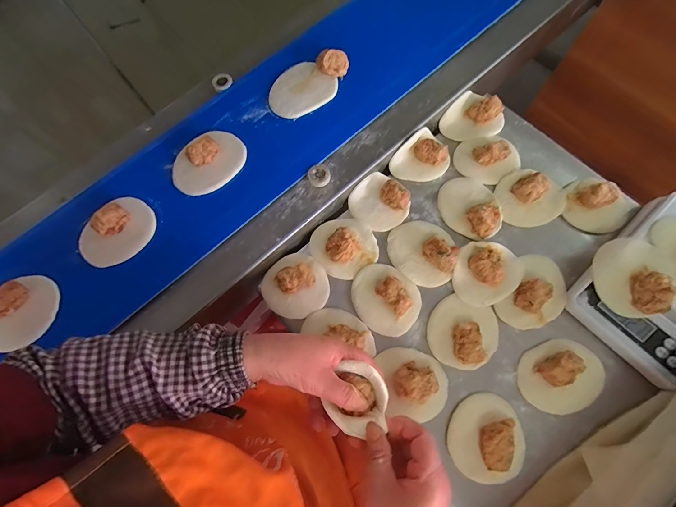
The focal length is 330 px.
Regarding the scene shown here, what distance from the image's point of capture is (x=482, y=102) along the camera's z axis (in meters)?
0.51

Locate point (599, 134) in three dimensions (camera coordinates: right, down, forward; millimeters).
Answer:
(665, -301, 840)

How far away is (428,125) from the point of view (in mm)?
521

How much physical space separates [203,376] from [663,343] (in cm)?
51.7

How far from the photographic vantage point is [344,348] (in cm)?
32.7

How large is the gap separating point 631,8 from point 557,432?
841mm

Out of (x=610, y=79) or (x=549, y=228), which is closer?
(x=549, y=228)

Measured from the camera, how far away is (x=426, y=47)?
533mm

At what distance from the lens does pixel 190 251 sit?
0.43 metres

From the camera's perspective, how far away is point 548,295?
41.5cm

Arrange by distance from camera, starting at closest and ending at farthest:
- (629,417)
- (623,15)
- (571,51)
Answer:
1. (629,417)
2. (623,15)
3. (571,51)

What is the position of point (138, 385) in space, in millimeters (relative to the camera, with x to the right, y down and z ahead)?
(-169, 112, 275)

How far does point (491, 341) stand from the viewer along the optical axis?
418 mm

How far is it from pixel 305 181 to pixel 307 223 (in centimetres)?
6.0

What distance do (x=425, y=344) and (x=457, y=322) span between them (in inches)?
2.00

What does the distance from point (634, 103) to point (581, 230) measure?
559 mm

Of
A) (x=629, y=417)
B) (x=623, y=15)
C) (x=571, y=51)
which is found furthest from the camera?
(x=571, y=51)

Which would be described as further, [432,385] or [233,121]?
[233,121]

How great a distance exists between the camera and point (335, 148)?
47.5 cm

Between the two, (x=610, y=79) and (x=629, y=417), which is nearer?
(x=629, y=417)

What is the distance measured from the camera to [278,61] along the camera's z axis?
0.51 m

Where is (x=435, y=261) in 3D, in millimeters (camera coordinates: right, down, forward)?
(131, 10, 438)

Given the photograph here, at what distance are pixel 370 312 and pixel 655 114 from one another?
862mm
